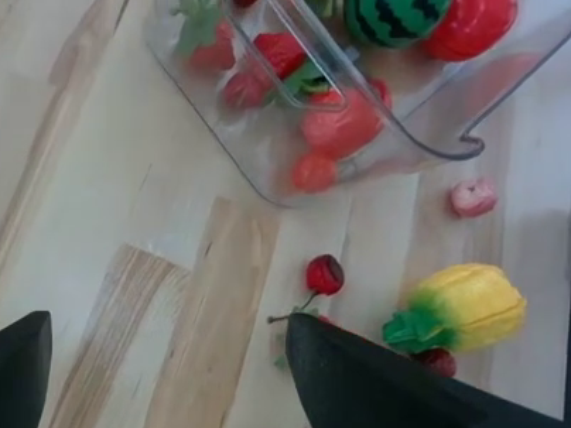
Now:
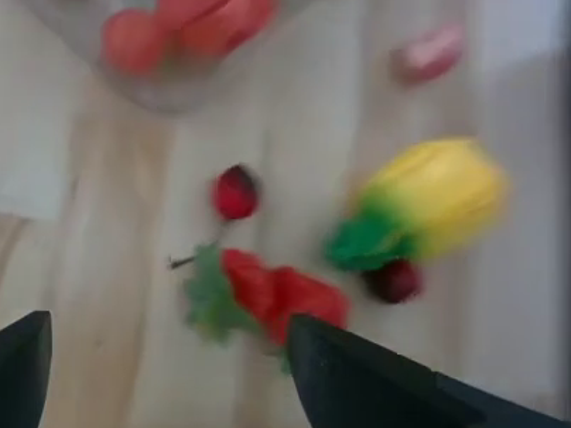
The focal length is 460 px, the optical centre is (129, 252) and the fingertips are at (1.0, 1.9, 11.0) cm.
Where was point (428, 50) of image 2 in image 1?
[472, 197]
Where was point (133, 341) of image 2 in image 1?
[235, 372]
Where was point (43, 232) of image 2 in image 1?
[182, 277]
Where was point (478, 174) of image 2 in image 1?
[506, 295]
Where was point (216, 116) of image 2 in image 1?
[313, 216]
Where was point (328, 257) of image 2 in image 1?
[382, 337]
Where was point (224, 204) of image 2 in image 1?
[314, 282]
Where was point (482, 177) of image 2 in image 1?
[509, 297]
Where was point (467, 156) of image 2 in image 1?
[498, 280]
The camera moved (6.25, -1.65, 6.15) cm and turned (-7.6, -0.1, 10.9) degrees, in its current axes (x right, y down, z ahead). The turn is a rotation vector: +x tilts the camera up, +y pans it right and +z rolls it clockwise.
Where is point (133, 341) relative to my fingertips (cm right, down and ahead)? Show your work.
Match in image 1: (235, 372)
Lens distortion: small
Corrected for the turn = (235, 372) rotated by (7.6, 0.1, -10.9) degrees = (248, 287)
Disparity in x = 248 − 133 = 115 px
Pixels from centre = 248 − 129 = 119 px
Depth = (focal length × move right − pixels from centre × move ahead) / disparity = (460 × 6.25 − 119 × 6.15) / 115 = (2875 − 731.85) / 115 = 2143.15 / 115 = 18.6 cm
Right of the camera = (x − centre x) × depth / focal length = (133 − 129) × 18.6 / 460 = 0.2 cm
Down from the camera = (y − centre y) × depth / focal length = (341 − 252) × 18.6 / 460 = 3.6 cm
Offset = (right, down, depth) − fingertips = (0.2, 3.6, 18.6) − (1.0, 1.9, 11.0) = (-0.8, 1.7, 7.6) cm
Between the fingers? no
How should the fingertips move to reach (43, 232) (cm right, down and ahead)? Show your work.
Match in image 1: (182, 277)
Lens distortion: small
Corrected for the turn = (182, 277) rotated by (7.6, 0.1, -10.9) degrees = (181, 206)
Disparity in x = 181 − 43 = 138 px
Pixels from centre = 181 − 129 = 52 px
Depth = (focal length × move right − pixels from centre × move ahead) / disparity = (460 × 6.25 − 52 × 6.15) / 138 = (2875 − 319.8) / 138 = 2555.2 / 138 = 18.5 cm
Right of the camera = (x − centre x) × depth / focal length = (43 − 129) × 18.5 / 460 = -3.5 cm
Down from the camera = (y − centre y) × depth / focal length = (232 − 252) × 18.5 / 460 = -0.8 cm
Offset = (right, down, depth) − fingertips = (-3.5, -0.8, 18.5) − (1.0, 1.9, 11.0) = (-4.5, -2.7, 7.5) cm
Between the fingers? no
